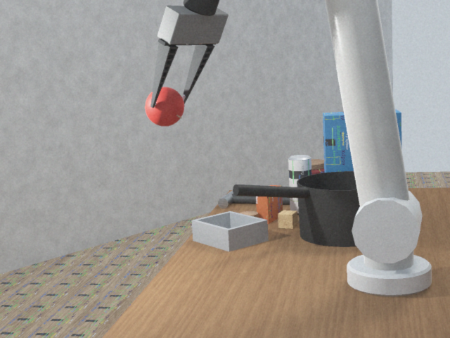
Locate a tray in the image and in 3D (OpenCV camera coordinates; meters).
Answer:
(230, 236), at (0.012, 0.134, 1.567)

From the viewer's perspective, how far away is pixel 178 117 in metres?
1.38

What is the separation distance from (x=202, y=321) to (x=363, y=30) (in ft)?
1.69

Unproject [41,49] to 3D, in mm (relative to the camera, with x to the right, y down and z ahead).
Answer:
(-976, -633, 4176)

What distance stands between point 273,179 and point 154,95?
437.4 cm

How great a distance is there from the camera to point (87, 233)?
4504mm

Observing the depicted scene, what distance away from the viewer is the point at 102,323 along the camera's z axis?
3.34 meters

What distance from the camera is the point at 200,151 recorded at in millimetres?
5114

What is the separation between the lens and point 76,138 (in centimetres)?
439.4

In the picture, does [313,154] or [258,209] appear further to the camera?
[313,154]

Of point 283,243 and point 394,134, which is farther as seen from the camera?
point 283,243

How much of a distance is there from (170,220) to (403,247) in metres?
3.77

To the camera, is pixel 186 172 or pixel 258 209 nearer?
pixel 258 209

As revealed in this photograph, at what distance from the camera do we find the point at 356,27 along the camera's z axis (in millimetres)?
1230

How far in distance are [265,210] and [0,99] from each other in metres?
2.62

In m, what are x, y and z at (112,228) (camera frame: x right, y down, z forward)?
(-0.665, 0.350, 4.632)

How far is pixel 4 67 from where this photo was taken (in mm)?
4028

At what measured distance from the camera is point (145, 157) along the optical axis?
4772 mm
